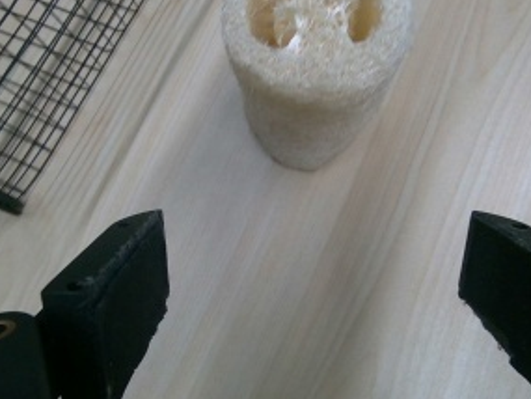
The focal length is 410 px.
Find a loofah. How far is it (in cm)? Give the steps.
Location: (313, 60)
Edge pixels: (237, 78), (392, 78)
Size in pixels = 392 - 237 = 155 px
Real size: about 5.2 cm
Depth = focal length * real size / size in pixels = 410 * 5.2 / 155 = 13.8 cm
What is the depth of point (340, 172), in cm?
19.5
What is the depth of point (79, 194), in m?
0.207
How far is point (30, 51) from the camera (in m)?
0.230
